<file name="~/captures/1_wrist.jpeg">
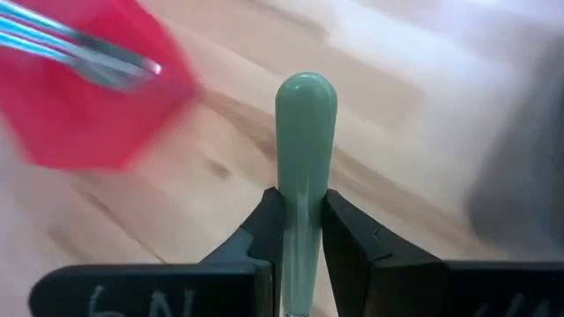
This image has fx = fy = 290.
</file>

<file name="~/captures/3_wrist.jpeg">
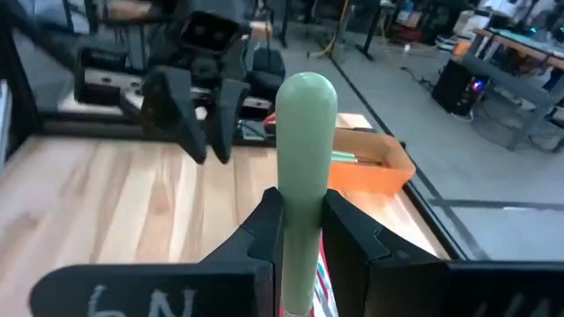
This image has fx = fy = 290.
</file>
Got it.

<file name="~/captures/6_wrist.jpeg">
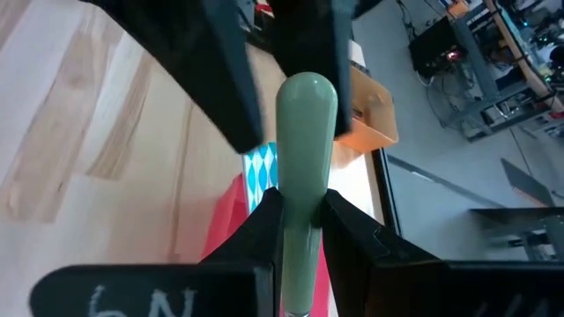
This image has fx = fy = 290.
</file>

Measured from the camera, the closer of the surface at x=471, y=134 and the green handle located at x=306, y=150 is the green handle located at x=306, y=150.
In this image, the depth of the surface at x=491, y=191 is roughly 295.2 cm.
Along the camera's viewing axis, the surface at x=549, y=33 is 291.7 cm out.
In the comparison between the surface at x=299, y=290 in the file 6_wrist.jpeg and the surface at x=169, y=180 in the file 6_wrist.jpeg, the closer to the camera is the surface at x=299, y=290 in the file 6_wrist.jpeg.
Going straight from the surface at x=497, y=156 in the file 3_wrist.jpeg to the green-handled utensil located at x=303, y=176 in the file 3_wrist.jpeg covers 312.9 cm.
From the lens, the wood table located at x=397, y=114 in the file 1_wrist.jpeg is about 21.4 cm away.
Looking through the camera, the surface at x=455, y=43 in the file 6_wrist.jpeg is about 285.7 cm away.
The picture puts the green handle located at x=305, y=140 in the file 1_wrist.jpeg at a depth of 9.2 cm.
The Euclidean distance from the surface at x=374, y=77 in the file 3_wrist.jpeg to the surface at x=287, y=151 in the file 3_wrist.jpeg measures 387.9 cm.
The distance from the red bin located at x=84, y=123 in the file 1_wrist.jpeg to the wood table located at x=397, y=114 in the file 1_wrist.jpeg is 27.7 cm.
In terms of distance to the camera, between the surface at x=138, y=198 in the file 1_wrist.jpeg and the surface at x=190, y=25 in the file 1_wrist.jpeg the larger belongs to the surface at x=190, y=25 in the file 1_wrist.jpeg.
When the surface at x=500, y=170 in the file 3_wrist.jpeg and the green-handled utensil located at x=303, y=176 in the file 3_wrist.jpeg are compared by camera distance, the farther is the surface at x=500, y=170 in the file 3_wrist.jpeg.
